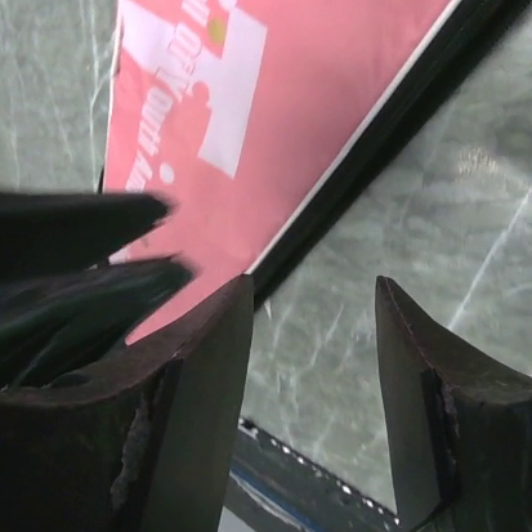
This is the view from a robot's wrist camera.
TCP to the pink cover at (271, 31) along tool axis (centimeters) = 12.2
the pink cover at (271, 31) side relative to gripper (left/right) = left
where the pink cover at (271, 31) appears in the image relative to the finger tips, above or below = above
